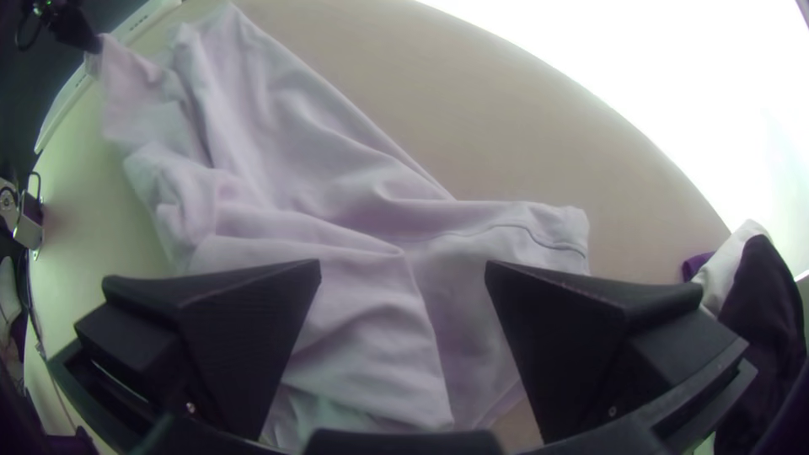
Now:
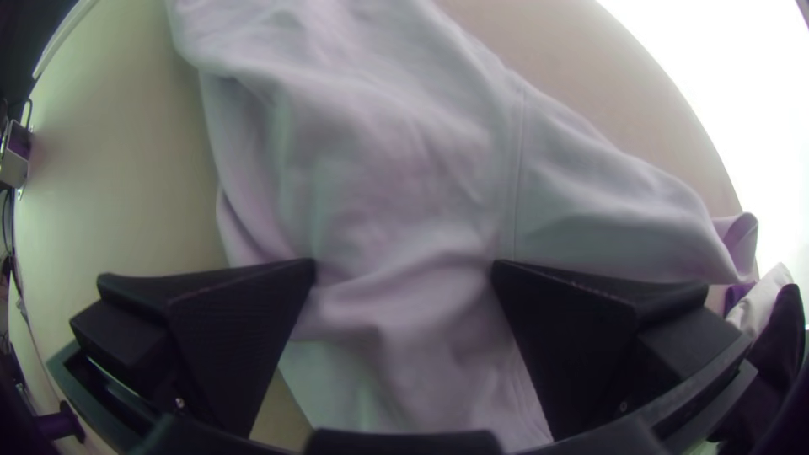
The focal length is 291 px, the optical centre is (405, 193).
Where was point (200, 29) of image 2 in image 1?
[175, 129]
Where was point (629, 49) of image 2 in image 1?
[524, 70]
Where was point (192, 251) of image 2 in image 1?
hidden
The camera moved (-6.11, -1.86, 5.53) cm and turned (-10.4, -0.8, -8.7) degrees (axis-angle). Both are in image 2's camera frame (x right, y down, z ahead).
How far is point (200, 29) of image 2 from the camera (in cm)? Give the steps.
Match in image 1: (175, 129)
Lens distortion: too large to triangulate
Depth ≈ 12.6 cm
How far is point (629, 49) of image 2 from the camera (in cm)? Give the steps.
Match in image 1: (524, 70)
Lens distortion: too large to triangulate
Depth ≈ 18.9 cm
